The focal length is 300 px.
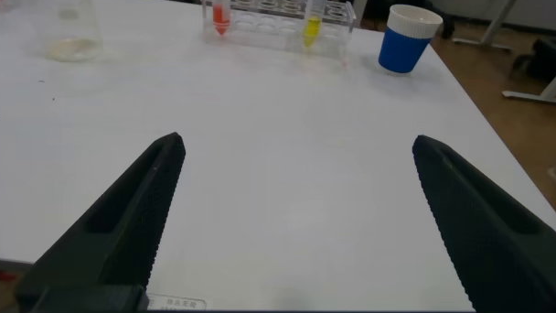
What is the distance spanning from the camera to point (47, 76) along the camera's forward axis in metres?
0.377

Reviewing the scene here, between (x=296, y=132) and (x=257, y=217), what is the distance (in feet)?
0.429

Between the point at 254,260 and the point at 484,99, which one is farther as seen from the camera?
the point at 484,99

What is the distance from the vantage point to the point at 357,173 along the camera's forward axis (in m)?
0.321

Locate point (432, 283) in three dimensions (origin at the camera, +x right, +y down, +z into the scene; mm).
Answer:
(126, 103, 241)

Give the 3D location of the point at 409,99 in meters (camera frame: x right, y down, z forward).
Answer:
(0.198, -0.086, 0.448)

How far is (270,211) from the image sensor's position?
0.891 feet

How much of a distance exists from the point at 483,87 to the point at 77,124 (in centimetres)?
253.1

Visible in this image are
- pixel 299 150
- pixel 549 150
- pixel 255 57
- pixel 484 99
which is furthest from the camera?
pixel 484 99

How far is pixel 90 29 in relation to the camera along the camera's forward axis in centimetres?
40.4

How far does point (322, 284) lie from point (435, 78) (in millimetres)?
434

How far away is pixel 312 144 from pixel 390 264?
15.3 centimetres

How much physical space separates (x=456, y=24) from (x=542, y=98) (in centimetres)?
149.4

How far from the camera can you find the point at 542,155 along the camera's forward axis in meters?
1.624

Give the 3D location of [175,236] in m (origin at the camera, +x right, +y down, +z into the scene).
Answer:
(-0.084, 0.066, 0.242)

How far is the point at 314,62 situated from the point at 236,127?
0.713ft

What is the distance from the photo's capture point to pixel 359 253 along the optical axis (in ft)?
0.830

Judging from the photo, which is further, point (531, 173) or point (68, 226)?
point (531, 173)

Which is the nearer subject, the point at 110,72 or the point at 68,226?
the point at 68,226

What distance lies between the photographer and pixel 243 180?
0.964ft

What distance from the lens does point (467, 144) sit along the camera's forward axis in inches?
15.10

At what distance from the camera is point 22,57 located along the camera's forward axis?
0.401 metres

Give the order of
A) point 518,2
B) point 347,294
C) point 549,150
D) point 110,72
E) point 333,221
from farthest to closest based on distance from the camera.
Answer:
point 518,2, point 549,150, point 110,72, point 333,221, point 347,294
